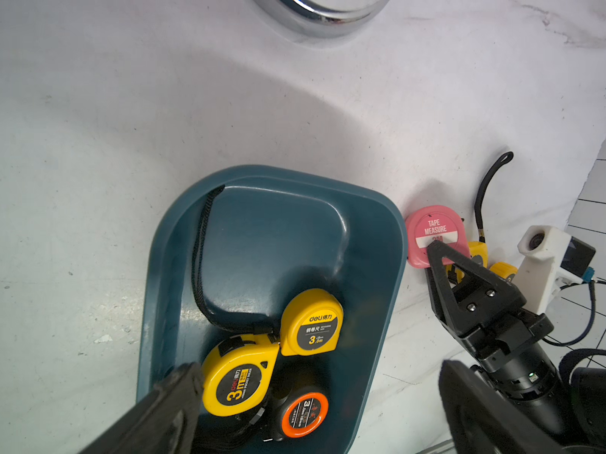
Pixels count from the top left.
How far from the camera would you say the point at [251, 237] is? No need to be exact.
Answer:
The point at [251, 237] sits about 20 cm away.
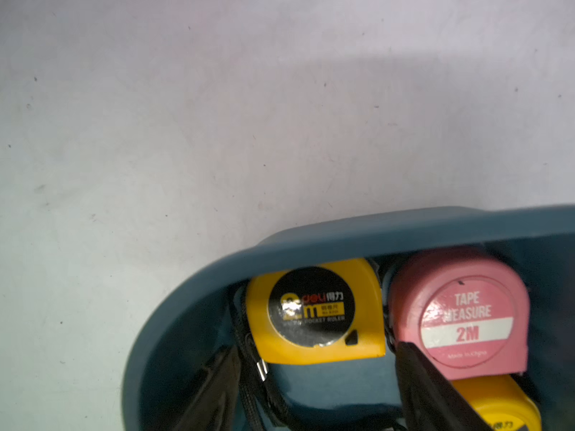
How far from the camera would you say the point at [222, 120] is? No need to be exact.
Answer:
The point at [222, 120] sits about 11 cm away.
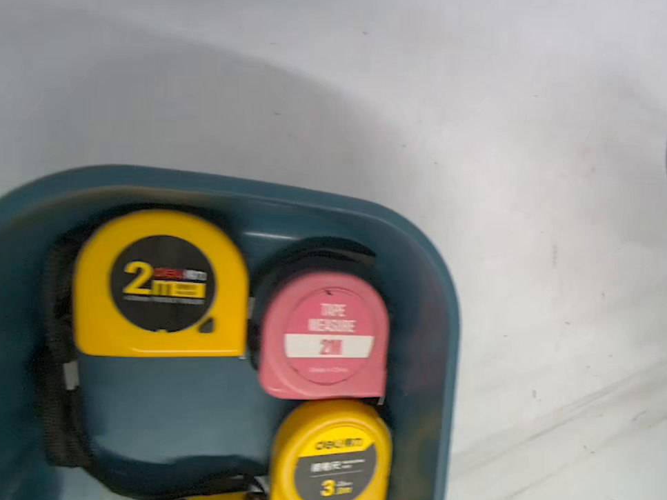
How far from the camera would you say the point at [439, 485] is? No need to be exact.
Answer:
The point at [439, 485] sits about 19 cm away.
